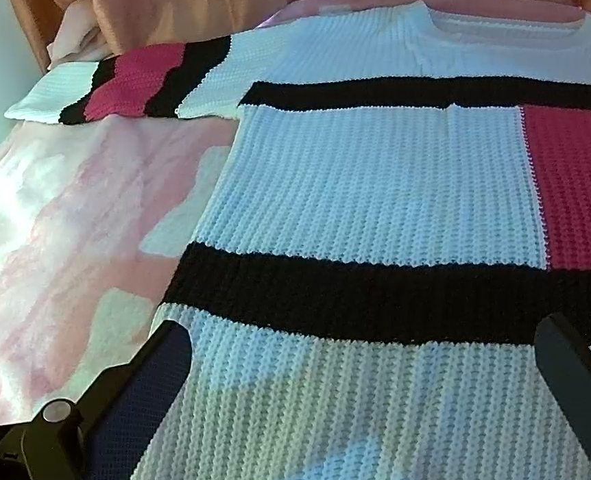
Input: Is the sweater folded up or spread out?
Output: Spread out flat
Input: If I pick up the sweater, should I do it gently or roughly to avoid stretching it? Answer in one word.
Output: Gently
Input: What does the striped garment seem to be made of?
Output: Ribbed knit yarn
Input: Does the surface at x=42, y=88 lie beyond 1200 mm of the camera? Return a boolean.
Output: False
